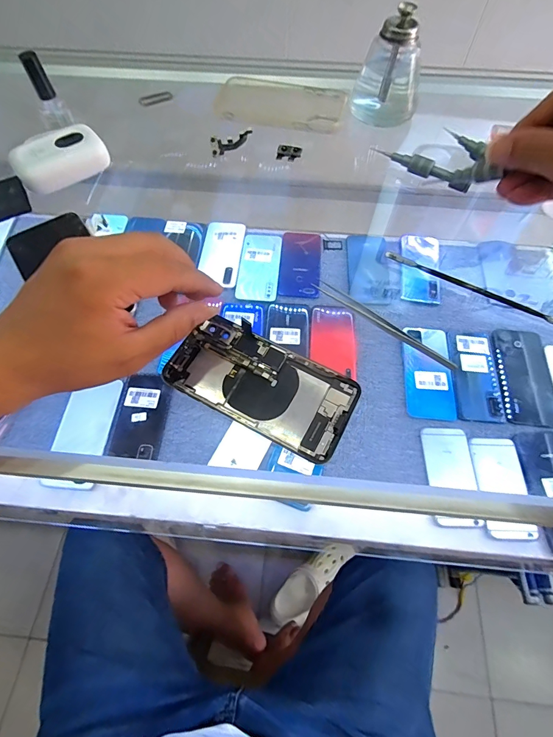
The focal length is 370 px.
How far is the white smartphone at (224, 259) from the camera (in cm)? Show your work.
Edges: (235, 223), (222, 287)
True size parallel to the image plane ~ 12.3 cm
Apparent size = sqrt((235 - 222)**2 + (287 - 223)**2) = 65 px
Depth = focal length * true size / apparent size = 370 * 12.3 / 65 = 70.0 cm
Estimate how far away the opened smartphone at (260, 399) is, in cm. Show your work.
Edges: (181, 342), (345, 429)
True size parallel to the image plane ~ 14.1 cm
Apparent size = sqrt((345 - 181)**2 + (429 - 342)**2) = 186 px
Depth = focal length * true size / apparent size = 370 * 14.1 / 186 = 28.0 cm
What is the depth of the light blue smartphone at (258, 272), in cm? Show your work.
Edges: (262, 233), (254, 301)
True size parallel to the image plane ~ 12.6 cm
Apparent size = sqrt((262 - 254)**2 + (301 - 233)**2) = 68 px
Depth = focal length * true size / apparent size = 370 * 12.6 / 68 = 68.6 cm
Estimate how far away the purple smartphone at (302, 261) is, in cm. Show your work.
Edges: (302, 233), (297, 298)
True size parallel to the image plane ~ 12.2 cm
Apparent size = sqrt((302 - 297)**2 + (298 - 233)**2) = 65 px
Depth = focal length * true size / apparent size = 370 * 12.2 / 65 = 69.4 cm
